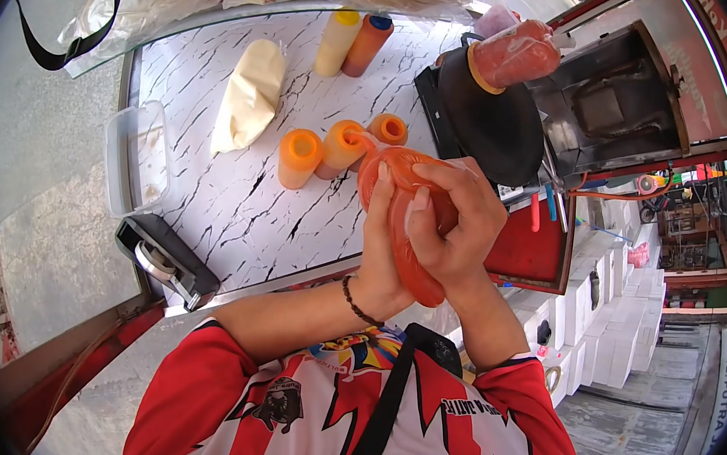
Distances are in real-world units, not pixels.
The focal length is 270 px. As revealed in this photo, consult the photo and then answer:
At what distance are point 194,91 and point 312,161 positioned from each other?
14.05 inches

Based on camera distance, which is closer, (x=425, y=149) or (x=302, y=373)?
(x=302, y=373)

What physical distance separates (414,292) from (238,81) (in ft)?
1.54

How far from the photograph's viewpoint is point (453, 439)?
184mm

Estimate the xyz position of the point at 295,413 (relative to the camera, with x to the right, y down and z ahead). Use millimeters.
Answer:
(-57, 157, 185)

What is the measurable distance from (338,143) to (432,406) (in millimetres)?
338

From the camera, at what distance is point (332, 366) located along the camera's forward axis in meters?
0.32

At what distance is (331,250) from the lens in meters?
0.53

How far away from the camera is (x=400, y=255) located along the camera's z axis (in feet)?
0.74

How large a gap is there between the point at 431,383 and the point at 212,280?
1.311 ft

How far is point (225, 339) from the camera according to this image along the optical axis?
0.857ft

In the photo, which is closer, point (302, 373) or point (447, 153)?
point (302, 373)

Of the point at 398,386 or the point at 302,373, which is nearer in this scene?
the point at 302,373

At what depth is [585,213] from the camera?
310.1 centimetres

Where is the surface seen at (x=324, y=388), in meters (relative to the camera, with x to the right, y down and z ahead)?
(-0.039, 0.160, 0.235)

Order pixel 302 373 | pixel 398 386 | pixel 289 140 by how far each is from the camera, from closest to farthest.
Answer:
pixel 302 373
pixel 398 386
pixel 289 140

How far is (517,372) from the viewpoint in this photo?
11.50 inches

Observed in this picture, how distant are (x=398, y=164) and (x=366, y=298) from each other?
0.13m

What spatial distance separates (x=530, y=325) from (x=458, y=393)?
2.00 m

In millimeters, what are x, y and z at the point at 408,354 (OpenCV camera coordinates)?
(69, 196, 384)

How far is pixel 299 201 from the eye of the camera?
50.9 cm

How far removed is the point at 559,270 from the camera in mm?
886

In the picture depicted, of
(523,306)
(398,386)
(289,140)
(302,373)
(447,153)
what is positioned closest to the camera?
(302,373)
